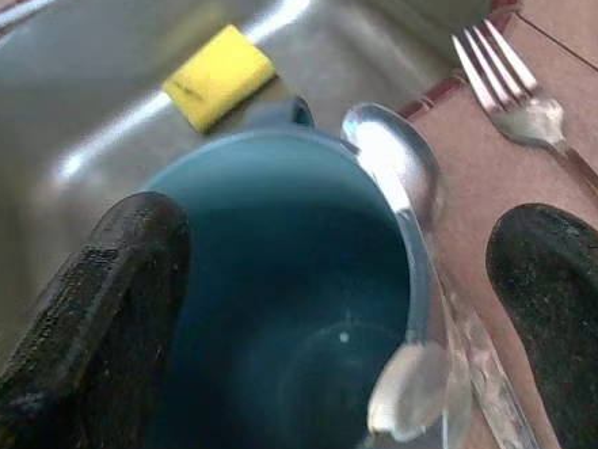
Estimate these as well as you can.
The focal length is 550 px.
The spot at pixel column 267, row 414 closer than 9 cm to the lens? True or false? False
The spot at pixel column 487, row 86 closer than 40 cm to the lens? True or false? True
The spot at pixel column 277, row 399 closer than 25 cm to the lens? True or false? True
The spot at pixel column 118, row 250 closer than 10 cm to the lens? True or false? True
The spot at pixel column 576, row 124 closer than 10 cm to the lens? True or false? False
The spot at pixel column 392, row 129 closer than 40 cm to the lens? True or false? True
